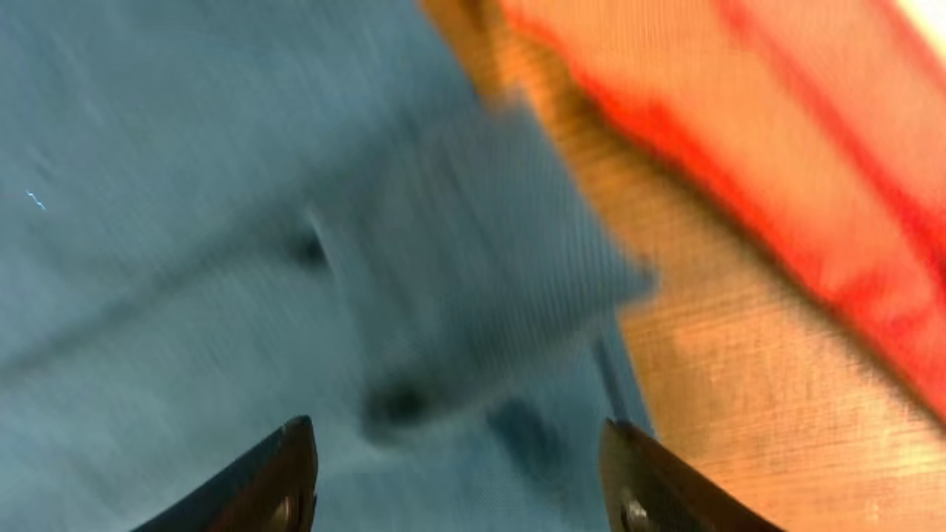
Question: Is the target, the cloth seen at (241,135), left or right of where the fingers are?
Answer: left

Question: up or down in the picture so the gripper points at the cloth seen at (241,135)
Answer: up

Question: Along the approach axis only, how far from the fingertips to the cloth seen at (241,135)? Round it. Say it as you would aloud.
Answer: six centimetres

